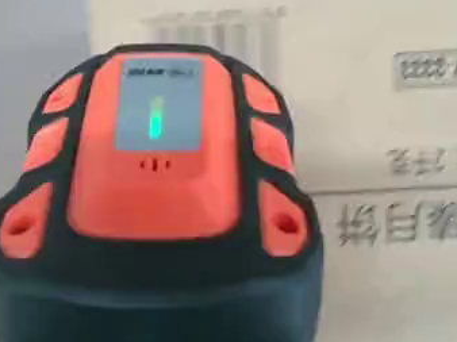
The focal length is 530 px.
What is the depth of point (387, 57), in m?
0.223
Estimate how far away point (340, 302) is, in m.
0.246
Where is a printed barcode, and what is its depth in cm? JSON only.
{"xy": [245, 34], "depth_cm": 22.2}
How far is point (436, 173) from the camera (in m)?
0.232
